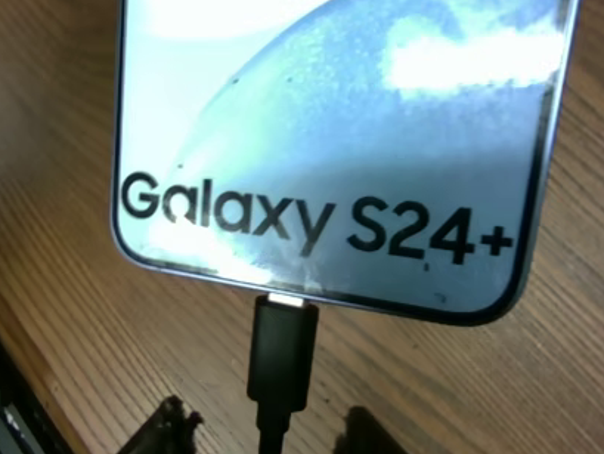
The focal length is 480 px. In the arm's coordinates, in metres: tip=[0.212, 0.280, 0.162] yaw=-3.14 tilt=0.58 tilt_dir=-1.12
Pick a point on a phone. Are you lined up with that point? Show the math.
Phone: pixel (335, 117)
Going straight down, the gripper lands at: (274, 429)
Offset right in the picture ≈ 0.015 m
Offset up in the picture ≈ 0.055 m
Picture right, in the arm's axes = (cos(yaw), sin(yaw)) = (cos(-3.14), sin(-3.14)) = (-1.000, -0.002)
Picture up, in the arm's axes = (-sin(yaw), cos(yaw)) = (0.002, -1.000)
Move = offset right · picture right + offset up · picture up = 0.015 · (-1.000, -0.002) + 0.055 · (0.002, -1.000) = (-0.015, -0.055) m
Goal = tip + move = (0.212, 0.280) + (-0.015, -0.055) = (0.197, 0.225) m
Length of the move = √((-0.015)² + (-0.055)²) = 0.057 m
Lined up (within 0.02 m)? 0.057 ≥ 0.02, so no
